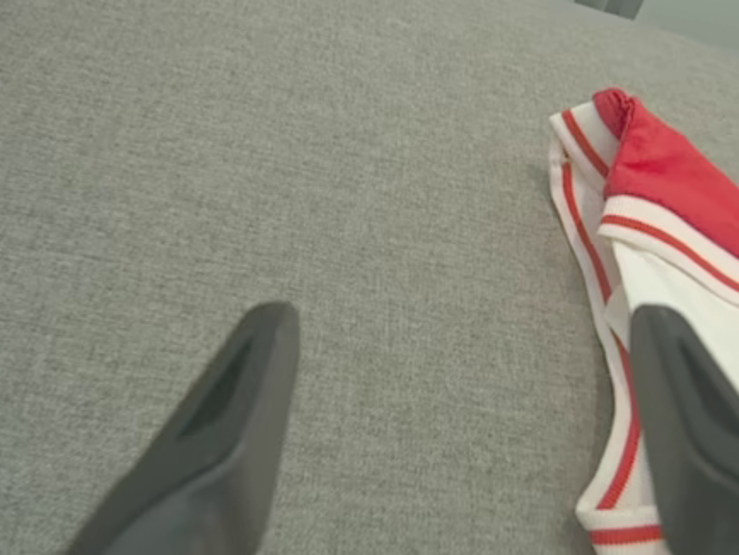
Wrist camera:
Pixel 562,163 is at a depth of 29 centimeters.
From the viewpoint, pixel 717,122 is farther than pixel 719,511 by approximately 29 centimeters.
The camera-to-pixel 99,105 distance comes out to 27 centimeters.
